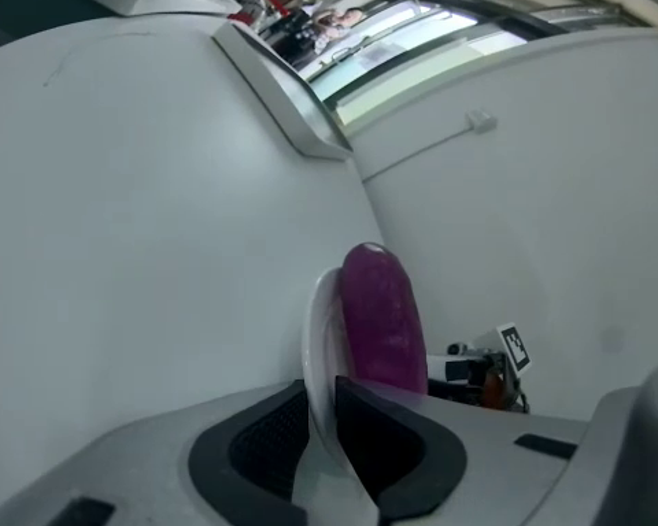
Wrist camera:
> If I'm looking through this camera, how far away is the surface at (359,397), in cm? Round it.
Around 8 cm
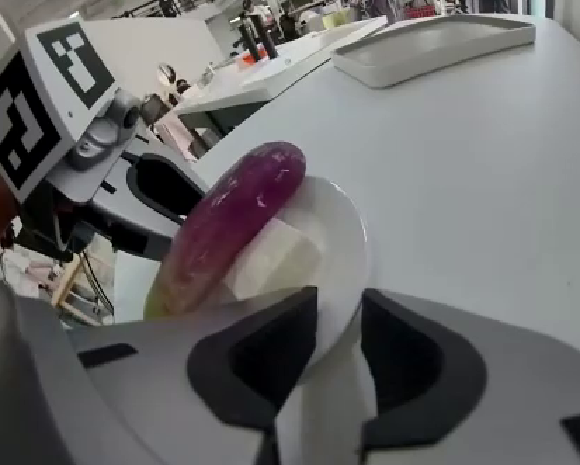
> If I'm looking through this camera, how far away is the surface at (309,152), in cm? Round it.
Around 22 cm
